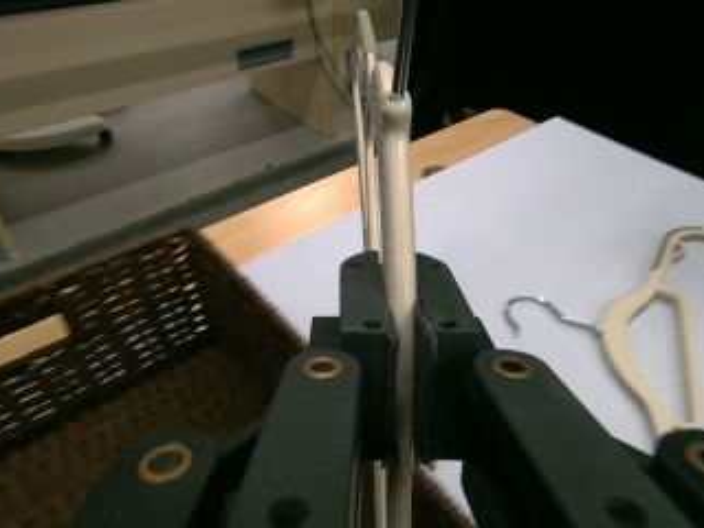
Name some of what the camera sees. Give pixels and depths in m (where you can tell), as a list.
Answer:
- hanger (397,221)
- basket (73,364): 0.311 m

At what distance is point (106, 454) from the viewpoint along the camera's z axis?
0.31 metres

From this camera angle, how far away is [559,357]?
402mm

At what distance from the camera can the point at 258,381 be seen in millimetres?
343

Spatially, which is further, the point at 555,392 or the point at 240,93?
the point at 240,93

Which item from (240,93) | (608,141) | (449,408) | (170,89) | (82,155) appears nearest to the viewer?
(449,408)

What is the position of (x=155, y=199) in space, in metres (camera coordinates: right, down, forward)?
(-0.638, -0.210, 1.529)

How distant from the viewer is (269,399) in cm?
34.1

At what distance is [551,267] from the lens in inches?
19.07

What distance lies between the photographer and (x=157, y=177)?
1619 mm

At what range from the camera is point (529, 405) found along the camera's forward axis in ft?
0.21

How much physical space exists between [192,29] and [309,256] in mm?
1149

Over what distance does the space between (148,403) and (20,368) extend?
3.35 inches

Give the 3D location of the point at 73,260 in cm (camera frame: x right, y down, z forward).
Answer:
(-78.0, -0.9, 131.5)

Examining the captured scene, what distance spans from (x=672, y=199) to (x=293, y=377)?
662 mm

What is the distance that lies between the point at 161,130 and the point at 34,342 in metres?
1.65

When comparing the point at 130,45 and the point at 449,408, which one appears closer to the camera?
the point at 449,408

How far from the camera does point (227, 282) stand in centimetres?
29.3
